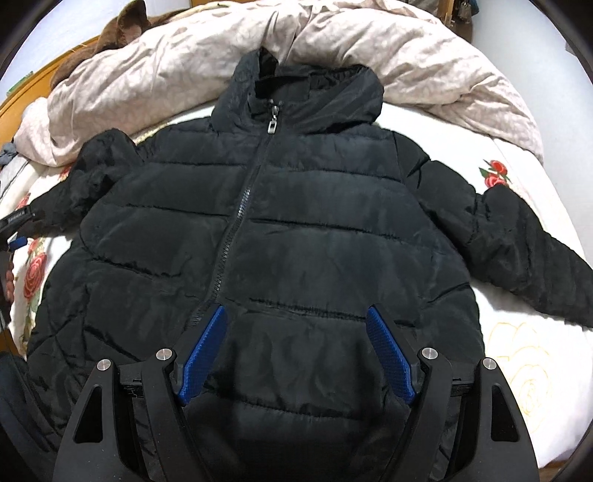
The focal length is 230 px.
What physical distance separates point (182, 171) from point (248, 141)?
3.68 inches

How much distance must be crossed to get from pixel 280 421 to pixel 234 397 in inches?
1.36

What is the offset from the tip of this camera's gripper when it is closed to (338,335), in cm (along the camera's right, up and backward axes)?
(2.9, -2.3, -1.9)

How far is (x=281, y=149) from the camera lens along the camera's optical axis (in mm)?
263

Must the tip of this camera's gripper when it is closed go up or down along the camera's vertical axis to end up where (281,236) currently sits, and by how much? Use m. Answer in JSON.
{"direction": "up", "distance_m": 0.047}

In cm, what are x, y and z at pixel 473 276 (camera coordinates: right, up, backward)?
(19.7, -3.0, -19.4)

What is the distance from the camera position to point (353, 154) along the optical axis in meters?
0.25

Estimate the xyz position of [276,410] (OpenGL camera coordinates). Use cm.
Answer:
(-1.2, -10.6, -12.2)

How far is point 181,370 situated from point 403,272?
171 mm

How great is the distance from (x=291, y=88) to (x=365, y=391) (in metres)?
0.39

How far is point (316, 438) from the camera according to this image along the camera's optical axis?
0.11 metres

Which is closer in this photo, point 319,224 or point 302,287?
point 302,287

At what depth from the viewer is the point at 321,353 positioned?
14.2 cm

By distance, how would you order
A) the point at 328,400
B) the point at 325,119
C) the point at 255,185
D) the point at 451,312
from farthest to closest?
the point at 325,119 > the point at 255,185 > the point at 451,312 > the point at 328,400

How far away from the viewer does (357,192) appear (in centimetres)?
22.2

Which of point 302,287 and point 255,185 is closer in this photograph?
point 302,287

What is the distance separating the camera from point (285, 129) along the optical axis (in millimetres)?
281

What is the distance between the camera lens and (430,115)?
409mm

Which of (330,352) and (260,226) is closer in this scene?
(330,352)

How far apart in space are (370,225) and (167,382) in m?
0.19

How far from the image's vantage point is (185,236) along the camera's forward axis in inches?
7.80

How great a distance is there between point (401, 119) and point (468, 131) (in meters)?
0.20

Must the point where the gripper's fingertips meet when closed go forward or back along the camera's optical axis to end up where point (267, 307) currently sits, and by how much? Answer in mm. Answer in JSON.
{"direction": "forward", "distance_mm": 33}

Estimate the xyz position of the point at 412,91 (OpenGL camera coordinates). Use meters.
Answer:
(0.261, 0.350, -0.369)

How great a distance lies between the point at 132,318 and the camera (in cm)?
14.9

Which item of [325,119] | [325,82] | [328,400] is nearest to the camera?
[328,400]

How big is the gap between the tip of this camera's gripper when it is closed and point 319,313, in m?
0.04
